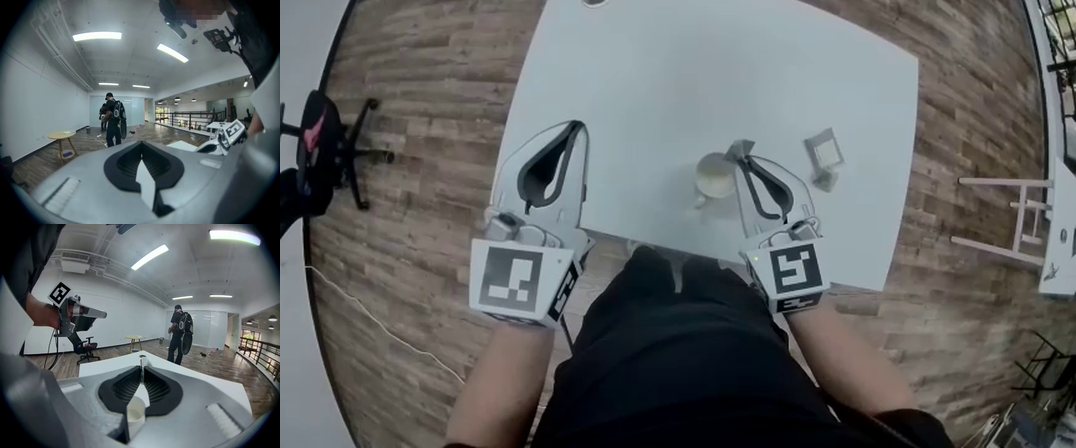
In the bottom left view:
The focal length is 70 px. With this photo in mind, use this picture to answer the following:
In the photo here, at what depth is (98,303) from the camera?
6.327 ft

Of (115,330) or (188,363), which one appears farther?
(115,330)

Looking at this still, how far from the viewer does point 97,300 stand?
189.5 centimetres

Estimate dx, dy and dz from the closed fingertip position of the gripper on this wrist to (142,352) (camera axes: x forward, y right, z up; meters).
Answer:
(0.514, 0.014, -0.112)

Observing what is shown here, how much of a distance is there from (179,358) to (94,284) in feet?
11.145

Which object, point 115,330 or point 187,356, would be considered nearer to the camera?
point 187,356

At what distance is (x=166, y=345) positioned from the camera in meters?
3.334

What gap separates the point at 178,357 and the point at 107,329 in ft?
8.045

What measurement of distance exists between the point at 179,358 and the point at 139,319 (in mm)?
2545

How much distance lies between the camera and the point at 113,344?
2.565 m

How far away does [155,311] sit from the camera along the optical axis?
4.056 m

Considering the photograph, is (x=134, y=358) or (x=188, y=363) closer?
(x=134, y=358)

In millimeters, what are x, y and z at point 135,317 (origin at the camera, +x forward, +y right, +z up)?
(3133, -303, 852)

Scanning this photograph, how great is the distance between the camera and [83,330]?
0.672 ft

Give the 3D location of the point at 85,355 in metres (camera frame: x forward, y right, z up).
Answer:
(1.410, -1.498, -0.529)

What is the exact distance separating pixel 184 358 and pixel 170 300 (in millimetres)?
4177

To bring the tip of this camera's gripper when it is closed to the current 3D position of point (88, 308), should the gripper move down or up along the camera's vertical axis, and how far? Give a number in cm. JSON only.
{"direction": "up", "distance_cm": 13.2}

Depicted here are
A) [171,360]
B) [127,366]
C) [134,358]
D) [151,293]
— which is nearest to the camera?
[127,366]

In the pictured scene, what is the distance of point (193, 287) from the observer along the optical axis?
245.5 centimetres

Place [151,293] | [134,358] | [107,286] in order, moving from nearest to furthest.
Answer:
[134,358]
[107,286]
[151,293]

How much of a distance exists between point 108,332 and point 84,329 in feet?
7.880

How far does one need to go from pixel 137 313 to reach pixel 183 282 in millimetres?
2951

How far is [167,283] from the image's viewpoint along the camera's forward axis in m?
2.881

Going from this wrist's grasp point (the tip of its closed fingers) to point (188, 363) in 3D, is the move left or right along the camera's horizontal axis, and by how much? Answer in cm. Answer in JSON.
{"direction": "right", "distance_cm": 133.2}

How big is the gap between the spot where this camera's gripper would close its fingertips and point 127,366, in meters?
0.327

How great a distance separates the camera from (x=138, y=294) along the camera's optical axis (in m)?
3.007

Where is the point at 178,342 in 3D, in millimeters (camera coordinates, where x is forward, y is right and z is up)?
(1288, 755, -153)
